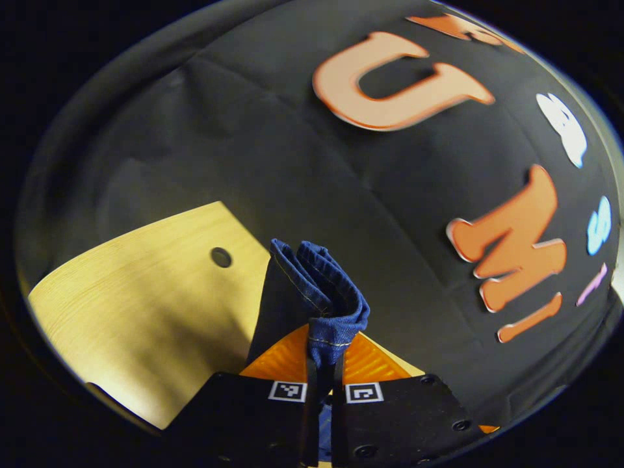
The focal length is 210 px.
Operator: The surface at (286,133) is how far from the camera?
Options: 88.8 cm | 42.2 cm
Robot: 42.2 cm
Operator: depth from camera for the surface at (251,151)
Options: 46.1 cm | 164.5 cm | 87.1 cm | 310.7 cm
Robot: 46.1 cm
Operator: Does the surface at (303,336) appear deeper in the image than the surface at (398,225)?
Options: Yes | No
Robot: No
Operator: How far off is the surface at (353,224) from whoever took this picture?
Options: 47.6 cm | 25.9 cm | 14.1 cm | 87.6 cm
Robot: 47.6 cm
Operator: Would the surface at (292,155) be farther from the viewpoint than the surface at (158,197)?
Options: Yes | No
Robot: No
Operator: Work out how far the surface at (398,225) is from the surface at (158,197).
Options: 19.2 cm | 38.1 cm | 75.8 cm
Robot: 75.8 cm
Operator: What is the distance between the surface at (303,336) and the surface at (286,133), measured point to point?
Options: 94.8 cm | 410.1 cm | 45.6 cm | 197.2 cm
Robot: 45.6 cm
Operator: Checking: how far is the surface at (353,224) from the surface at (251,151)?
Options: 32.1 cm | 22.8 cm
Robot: 32.1 cm
